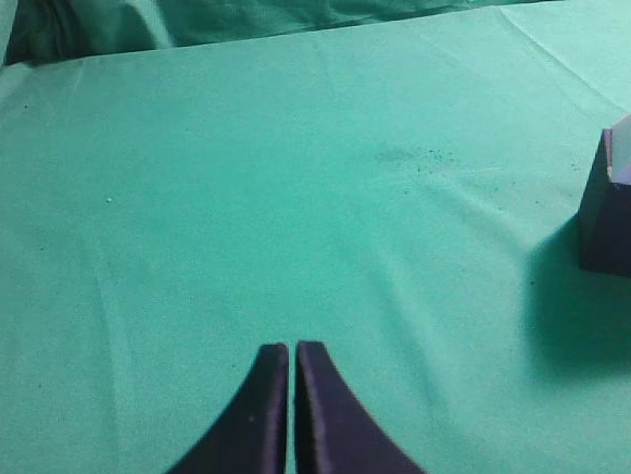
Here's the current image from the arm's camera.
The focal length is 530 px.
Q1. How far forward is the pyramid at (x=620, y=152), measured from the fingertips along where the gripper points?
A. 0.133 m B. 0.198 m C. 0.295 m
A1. B. 0.198 m

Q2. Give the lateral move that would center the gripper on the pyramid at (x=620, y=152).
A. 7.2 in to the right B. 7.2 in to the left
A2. A. 7.2 in to the right

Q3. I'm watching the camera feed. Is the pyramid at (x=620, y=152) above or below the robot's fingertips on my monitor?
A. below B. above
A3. B. above

